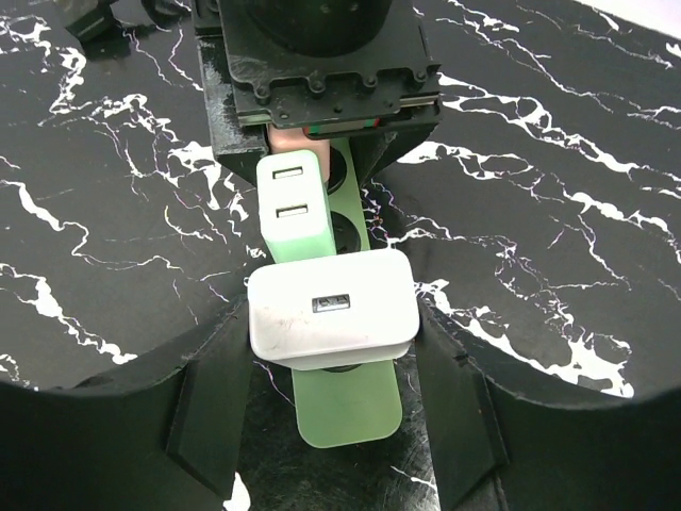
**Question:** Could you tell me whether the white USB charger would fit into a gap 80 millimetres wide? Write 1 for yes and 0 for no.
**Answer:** 1

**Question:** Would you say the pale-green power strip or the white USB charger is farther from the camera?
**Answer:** The pale-green power strip.

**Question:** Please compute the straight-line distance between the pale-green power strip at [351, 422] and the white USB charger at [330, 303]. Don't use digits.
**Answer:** Seventy-two millimetres.

